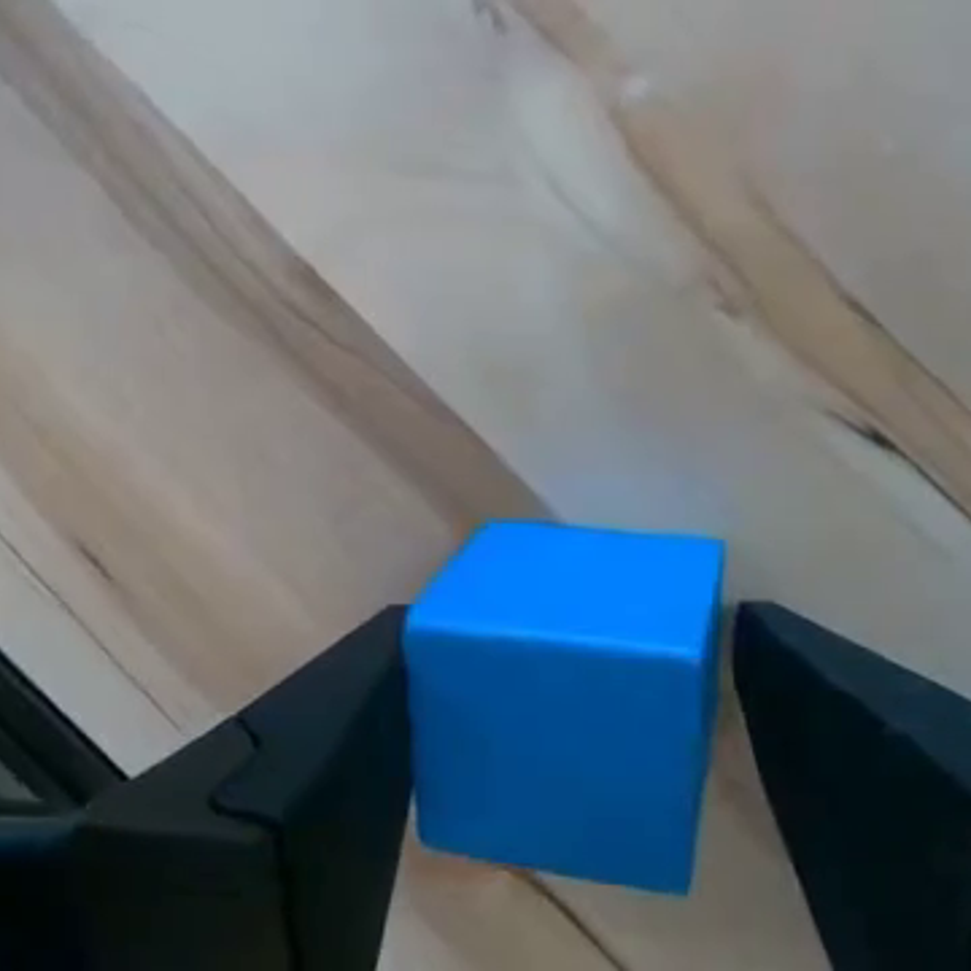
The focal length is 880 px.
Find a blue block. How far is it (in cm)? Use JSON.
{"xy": [559, 643], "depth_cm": 8.7}
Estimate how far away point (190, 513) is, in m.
0.131
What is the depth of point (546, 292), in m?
0.105
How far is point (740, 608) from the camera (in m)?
0.109
